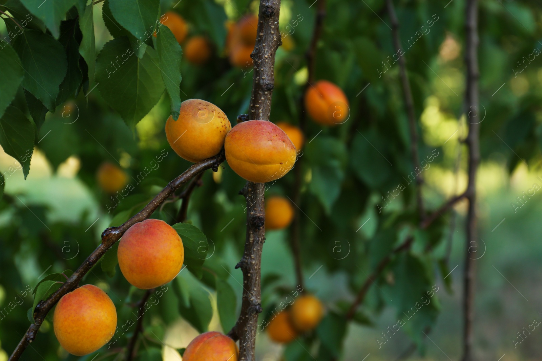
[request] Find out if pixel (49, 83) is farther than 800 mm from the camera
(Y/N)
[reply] N.
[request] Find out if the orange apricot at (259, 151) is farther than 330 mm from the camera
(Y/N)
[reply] Y.
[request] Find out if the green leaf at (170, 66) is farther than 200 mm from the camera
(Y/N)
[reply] Y.
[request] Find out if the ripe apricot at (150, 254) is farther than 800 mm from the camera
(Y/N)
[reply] N.
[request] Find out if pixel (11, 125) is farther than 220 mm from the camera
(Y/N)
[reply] Y.
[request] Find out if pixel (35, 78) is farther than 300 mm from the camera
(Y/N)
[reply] Y.
